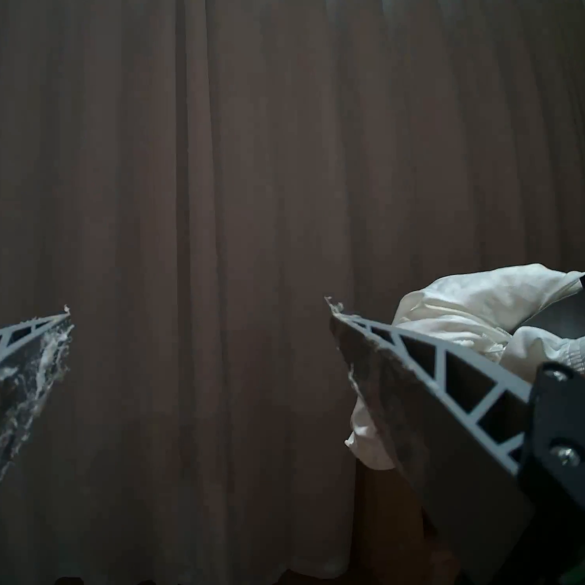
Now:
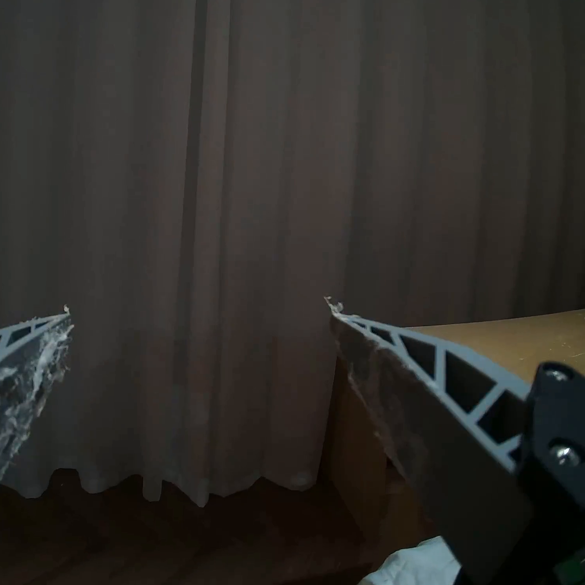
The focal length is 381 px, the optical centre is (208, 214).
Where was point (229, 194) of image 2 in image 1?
[224, 262]
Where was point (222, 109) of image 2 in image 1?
[209, 177]
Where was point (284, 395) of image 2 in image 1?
[305, 476]
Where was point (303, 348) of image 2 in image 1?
[320, 422]
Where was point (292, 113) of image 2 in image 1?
[278, 176]
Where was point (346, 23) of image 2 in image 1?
[321, 87]
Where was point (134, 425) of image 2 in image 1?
[141, 526]
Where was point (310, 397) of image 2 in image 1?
[333, 475]
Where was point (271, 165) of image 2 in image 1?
[263, 228]
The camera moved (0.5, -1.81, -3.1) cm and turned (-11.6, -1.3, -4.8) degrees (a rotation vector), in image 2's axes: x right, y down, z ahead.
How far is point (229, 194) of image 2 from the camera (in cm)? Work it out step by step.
Match in image 1: (224, 262)
Lens distortion: small
Without the rotation = (224, 262) rotated by (11.6, 1.3, 4.8) degrees = (232, 186)
Disparity in y = 186 - 194 = -8 px, too small to triangulate
Depth ≈ 100.4 cm
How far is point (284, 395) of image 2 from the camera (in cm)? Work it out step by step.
Match in image 1: (305, 476)
Lens distortion: too large to triangulate
Depth ≈ 111.0 cm
